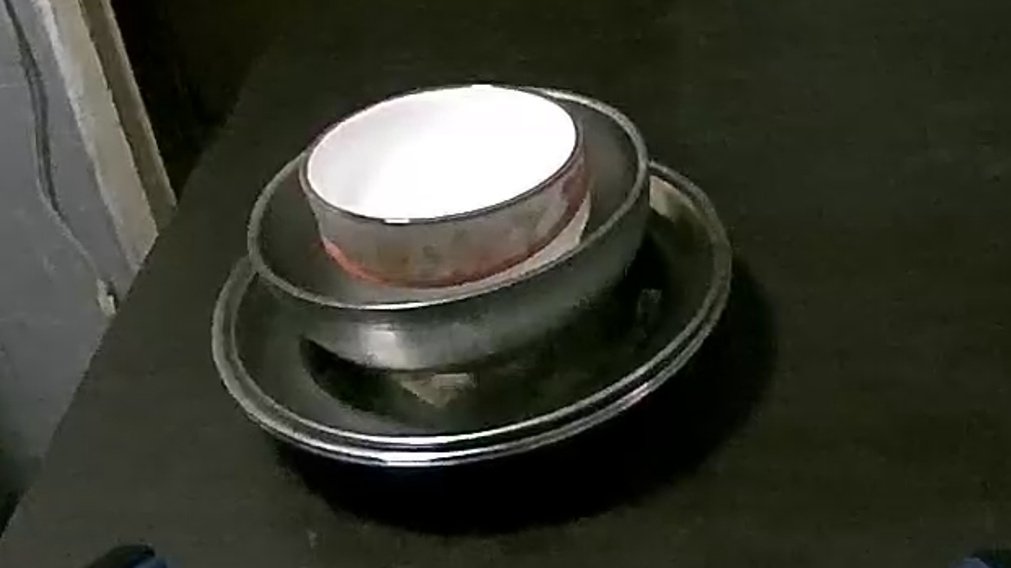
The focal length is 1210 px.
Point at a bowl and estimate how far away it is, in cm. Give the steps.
Pixel: (451, 184)
Edges: (315, 217), (581, 153)
Span in pixels = √((581 - 315)² + (217 - 153)²) = 274 px
Physical span ≈ 7.8 cm
Distance from the camera = focal length × physical span / span in pixels = 1210 × 7.8 / 274 = 34.4 cm
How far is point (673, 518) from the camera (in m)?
0.33
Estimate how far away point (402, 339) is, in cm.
32.7
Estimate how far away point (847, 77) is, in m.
0.52
